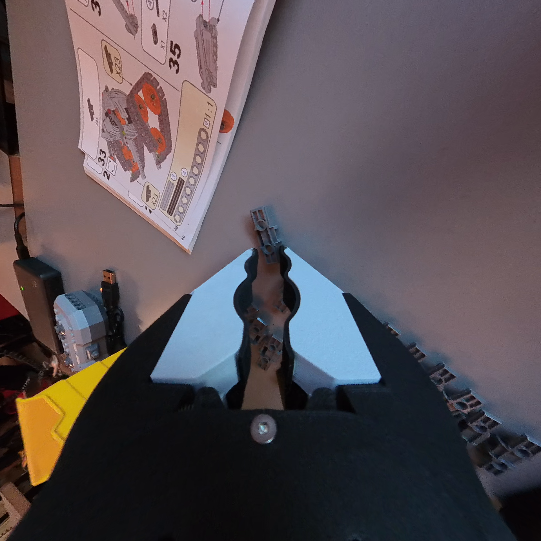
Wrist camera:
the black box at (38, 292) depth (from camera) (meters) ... 0.277
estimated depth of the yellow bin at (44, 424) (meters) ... 0.199
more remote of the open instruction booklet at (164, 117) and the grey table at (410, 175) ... open instruction booklet
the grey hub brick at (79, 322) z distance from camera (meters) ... 0.228
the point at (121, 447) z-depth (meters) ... 0.048
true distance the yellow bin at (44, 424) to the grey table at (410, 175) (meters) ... 0.336
